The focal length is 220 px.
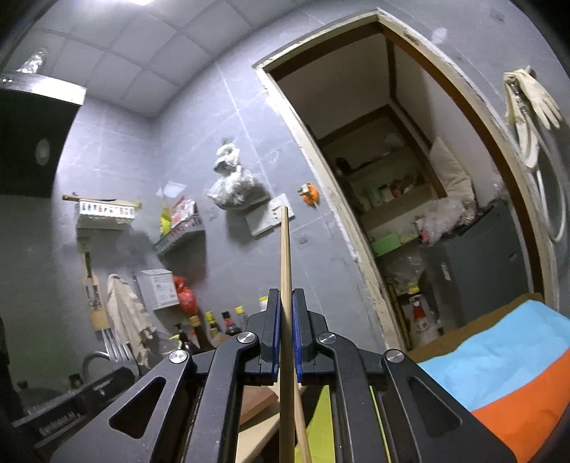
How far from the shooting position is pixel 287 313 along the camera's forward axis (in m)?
0.103

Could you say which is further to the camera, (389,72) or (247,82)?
(389,72)

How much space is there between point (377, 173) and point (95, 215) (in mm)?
2043

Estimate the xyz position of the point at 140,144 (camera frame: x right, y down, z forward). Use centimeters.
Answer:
(-83.6, -54.7, 100.3)

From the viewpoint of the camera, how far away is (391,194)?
69.10 inches

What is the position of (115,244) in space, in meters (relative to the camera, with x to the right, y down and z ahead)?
(-0.681, 0.028, 0.702)

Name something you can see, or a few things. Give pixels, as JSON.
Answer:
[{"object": "wooden chopstick", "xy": [285, 256]}]

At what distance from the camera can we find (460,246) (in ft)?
2.521

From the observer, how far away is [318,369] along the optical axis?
0.216 feet

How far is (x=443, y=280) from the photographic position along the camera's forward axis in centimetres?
93.9

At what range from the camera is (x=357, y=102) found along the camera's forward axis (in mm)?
1721

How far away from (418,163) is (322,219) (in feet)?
5.148

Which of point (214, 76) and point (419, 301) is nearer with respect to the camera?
point (214, 76)

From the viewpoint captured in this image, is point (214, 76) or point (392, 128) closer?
point (214, 76)

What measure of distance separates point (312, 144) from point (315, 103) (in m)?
1.293

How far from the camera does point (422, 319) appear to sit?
1.281m

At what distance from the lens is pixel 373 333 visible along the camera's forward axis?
612mm

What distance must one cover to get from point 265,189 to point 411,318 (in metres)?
1.479
